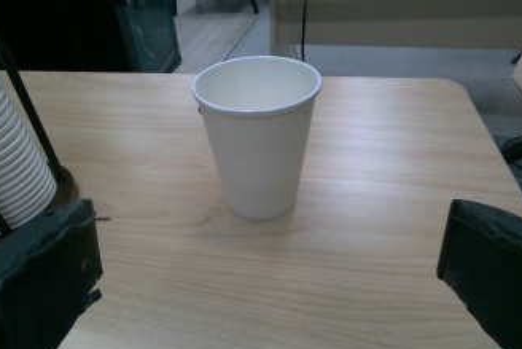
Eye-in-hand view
- Wider than 10 cm? I mean the cup located at (255, 91).
- No.
- So how long's the cup located at (255, 91), in centimeters?
- 10 cm or so.
